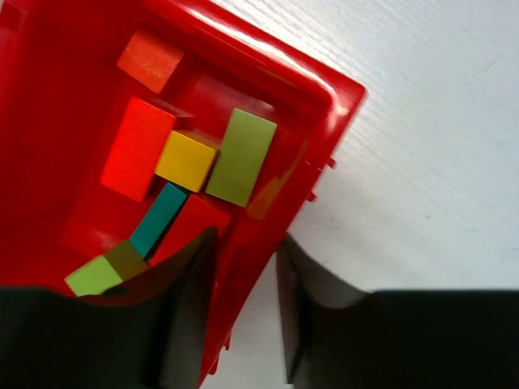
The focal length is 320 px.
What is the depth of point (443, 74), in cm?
17.6
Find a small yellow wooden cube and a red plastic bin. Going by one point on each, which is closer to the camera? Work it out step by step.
Small yellow wooden cube: at (188, 156), depth ~ 16.2 cm
Red plastic bin: at (66, 93), depth ~ 13.8 cm
Comparison: 13.8 < 16.2
Closer to the camera: red plastic bin
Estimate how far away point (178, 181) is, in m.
0.17
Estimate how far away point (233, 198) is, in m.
0.18
